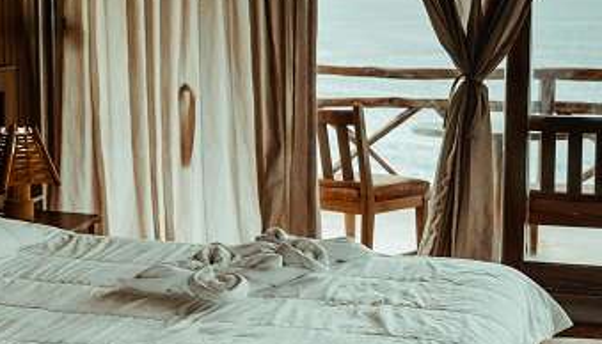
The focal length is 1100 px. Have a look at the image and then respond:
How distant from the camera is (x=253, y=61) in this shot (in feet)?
15.7

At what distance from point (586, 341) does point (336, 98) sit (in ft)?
7.82

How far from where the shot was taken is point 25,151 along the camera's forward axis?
409 cm

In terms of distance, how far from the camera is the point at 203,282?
2.95 meters

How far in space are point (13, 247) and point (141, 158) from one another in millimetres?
1464

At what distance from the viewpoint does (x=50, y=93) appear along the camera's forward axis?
16.7ft

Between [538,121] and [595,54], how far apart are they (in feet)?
1.19

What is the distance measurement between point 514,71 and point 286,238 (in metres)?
1.73

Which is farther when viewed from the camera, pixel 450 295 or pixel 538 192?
pixel 538 192

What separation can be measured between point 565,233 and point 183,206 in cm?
166

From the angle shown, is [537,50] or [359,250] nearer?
[359,250]

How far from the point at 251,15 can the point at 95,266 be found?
176cm

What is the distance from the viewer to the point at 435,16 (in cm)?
461

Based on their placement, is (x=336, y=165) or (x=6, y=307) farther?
(x=336, y=165)

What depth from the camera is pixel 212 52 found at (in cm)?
484

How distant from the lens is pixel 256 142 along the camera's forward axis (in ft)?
15.9

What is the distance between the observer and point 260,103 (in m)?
4.82

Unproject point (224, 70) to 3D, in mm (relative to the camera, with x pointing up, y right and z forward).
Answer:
(451, -337, 4848)

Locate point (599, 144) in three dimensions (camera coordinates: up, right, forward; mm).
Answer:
(116, 1230, 4718)

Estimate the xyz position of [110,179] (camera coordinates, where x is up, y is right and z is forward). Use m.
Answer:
(-0.04, -0.87, 4.99)

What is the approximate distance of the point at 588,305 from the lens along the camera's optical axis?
15.8ft
